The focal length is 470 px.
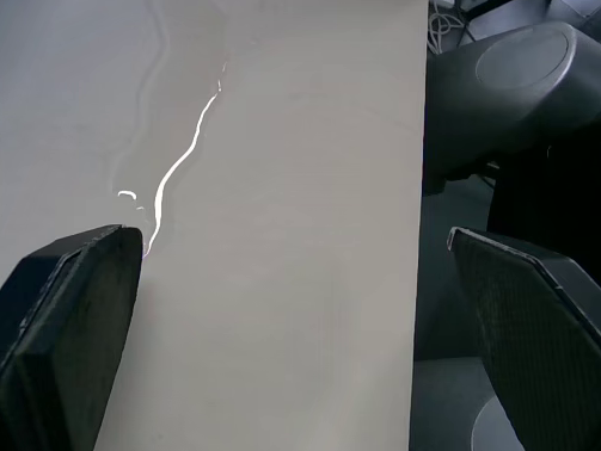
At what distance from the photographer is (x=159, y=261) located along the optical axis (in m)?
0.11

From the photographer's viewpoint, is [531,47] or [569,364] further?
[531,47]

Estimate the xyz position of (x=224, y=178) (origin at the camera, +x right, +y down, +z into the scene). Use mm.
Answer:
(-21, -13, 127)

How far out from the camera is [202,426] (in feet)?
0.33

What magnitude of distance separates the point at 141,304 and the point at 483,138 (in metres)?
0.31

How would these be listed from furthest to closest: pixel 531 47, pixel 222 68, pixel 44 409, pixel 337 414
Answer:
pixel 531 47, pixel 222 68, pixel 337 414, pixel 44 409

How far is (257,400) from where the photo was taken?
107 mm

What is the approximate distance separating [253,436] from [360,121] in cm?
10.1

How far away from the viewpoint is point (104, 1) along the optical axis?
14.5cm

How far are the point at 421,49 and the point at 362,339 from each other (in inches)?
4.71

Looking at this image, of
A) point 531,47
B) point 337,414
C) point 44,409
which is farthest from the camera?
point 531,47

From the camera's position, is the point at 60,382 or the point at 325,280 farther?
the point at 325,280

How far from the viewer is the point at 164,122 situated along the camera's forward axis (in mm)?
132

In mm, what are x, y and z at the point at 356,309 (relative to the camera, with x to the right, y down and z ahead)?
(14, 22, 125)

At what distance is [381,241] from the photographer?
136mm

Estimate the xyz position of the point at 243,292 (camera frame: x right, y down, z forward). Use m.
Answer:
(-0.014, 0.017, 0.116)

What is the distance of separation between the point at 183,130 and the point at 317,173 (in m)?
0.04

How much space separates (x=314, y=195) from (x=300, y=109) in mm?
34

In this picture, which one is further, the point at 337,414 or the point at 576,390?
the point at 337,414

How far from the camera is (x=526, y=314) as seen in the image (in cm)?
7.5

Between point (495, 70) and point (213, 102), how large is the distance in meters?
0.26

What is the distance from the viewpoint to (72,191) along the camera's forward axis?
115 mm

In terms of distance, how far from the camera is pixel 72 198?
4.49 inches
